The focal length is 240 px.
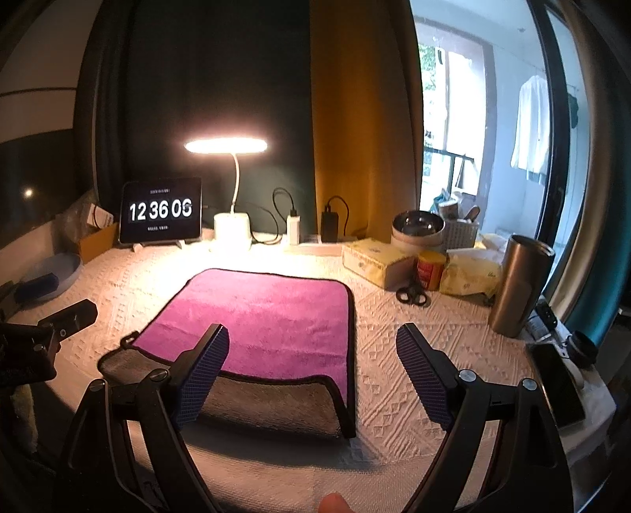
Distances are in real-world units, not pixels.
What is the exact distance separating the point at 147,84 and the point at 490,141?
2449 millimetres

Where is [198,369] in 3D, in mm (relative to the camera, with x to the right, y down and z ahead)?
(-43, 42, 78)

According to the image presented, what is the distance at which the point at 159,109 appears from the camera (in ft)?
1.61

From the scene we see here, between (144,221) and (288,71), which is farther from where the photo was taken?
(144,221)

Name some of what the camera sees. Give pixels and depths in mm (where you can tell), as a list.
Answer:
- phone (558, 383)
- steel tumbler (519, 284): 260 mm
- tissue box (375, 263): 432 mm

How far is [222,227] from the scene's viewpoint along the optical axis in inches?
22.41

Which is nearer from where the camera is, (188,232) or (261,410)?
(261,410)

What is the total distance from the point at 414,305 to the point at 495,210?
220.4 centimetres

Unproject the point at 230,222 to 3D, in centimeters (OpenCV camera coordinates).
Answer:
(-20.0, -8.7, 56.7)

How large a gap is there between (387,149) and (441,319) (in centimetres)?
37.5

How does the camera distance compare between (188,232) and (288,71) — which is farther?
(188,232)

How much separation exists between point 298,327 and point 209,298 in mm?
163

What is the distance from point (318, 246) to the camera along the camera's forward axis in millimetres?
559

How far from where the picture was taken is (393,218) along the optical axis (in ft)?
1.71

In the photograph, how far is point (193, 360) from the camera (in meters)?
0.08

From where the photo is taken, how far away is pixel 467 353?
271 millimetres

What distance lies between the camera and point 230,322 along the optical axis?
1.072ft

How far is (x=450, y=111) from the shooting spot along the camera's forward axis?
171.7 cm
